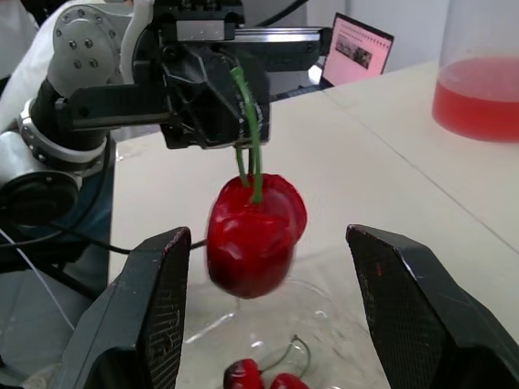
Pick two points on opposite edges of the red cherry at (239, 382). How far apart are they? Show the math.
True size ~ 2.8 cm
Opposite edges: (223, 387), (260, 377)
Size in pixels = sqrt((260 - 223)**2 + (387 - 377)**2) = 38 px
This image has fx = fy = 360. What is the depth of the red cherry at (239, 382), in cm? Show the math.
Distance from the camera = focal length * true size / size in pixels = 360 * 2.8 / 38 = 26.5 cm
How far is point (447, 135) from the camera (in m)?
0.496
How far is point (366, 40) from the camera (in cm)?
87.0
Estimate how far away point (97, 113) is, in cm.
14.2
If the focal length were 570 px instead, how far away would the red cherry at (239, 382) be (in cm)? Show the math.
Distance from the camera = focal length * true size / size in pixels = 570 * 2.8 / 38 = 42.0 cm
